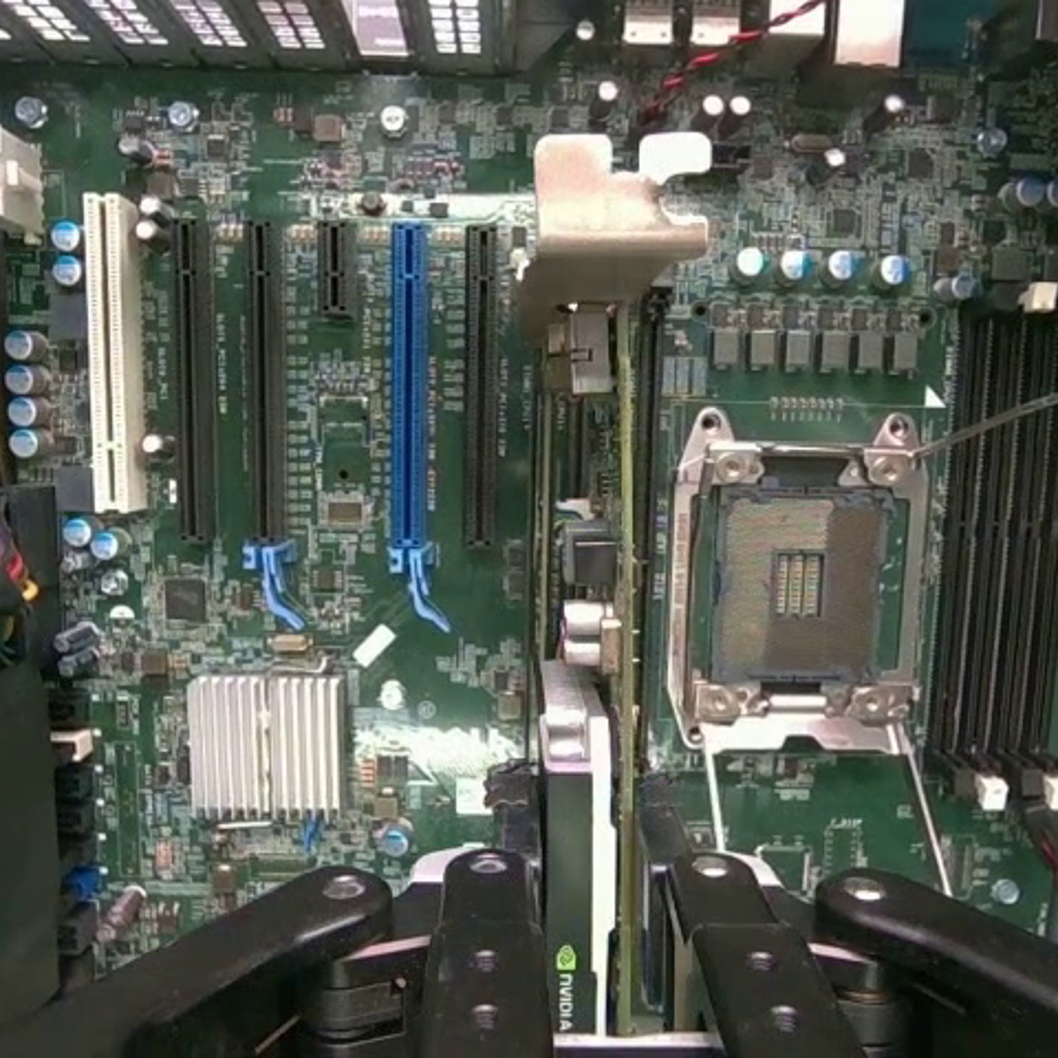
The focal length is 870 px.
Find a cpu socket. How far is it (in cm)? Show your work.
Location: (794, 538)
Endpoints: (791, 738), (802, 445)
Size in the image = √((802 - 791)² + (738 - 445)²) = 293 px
Actual size ≈ 8.6 cm
Distance = focal length × actual size / size in the image = 870 × 8.6 / 293 = 25.5 cm
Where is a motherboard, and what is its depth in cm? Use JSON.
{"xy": [353, 501], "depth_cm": 25.4}
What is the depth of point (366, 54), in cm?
22.9
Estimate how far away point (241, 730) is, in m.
0.254
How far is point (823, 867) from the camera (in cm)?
27.3
